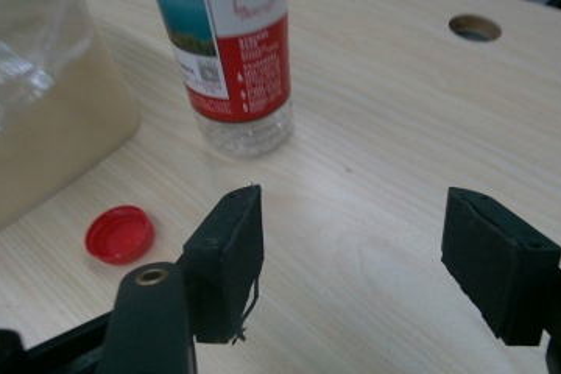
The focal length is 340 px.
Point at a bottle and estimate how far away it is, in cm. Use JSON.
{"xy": [236, 70], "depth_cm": 16.9}
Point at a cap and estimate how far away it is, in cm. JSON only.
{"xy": [119, 234], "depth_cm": 19.2}
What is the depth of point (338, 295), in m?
0.175
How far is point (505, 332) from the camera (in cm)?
7.3
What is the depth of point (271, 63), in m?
0.178
